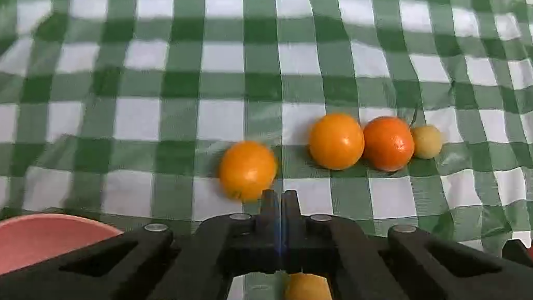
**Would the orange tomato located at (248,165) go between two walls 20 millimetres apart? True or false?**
False

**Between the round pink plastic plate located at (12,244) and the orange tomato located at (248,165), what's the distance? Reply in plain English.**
The distance is about 160 millimetres.

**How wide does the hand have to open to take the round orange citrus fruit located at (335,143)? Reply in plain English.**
37 millimetres

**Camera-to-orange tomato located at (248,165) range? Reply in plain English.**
Its depth is about 237 millimetres.

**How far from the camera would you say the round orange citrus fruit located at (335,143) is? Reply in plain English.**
Roughly 250 millimetres.

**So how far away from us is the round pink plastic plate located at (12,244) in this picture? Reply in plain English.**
Looks like 181 millimetres.

